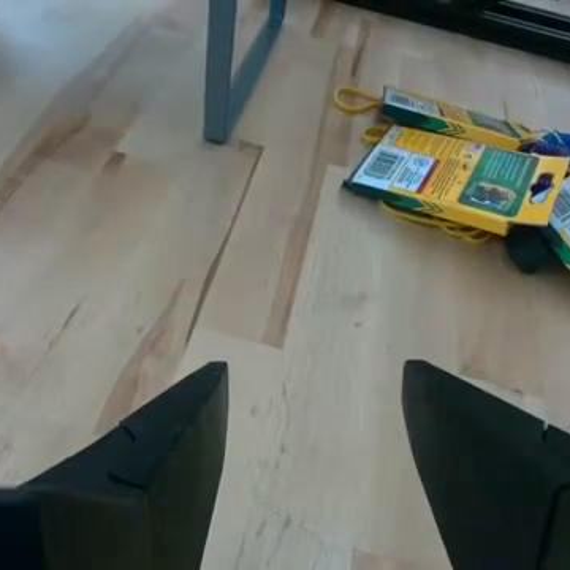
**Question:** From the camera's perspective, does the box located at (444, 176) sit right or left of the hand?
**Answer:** right

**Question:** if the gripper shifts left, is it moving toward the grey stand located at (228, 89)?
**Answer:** yes

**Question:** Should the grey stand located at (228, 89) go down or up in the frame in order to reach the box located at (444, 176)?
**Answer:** down

